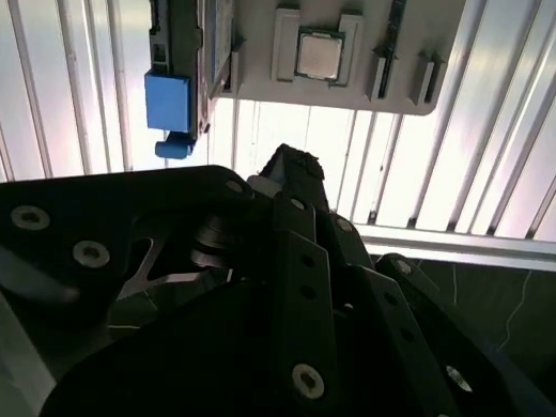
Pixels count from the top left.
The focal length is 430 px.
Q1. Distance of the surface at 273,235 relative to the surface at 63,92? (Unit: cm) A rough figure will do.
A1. 33

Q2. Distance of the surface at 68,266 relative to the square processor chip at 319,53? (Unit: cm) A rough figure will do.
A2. 29

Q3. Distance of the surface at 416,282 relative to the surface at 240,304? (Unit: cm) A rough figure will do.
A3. 6

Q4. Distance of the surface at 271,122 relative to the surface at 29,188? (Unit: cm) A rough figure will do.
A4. 30

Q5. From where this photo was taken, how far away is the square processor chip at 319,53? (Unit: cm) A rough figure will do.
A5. 32

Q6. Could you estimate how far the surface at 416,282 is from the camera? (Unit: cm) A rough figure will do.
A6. 12

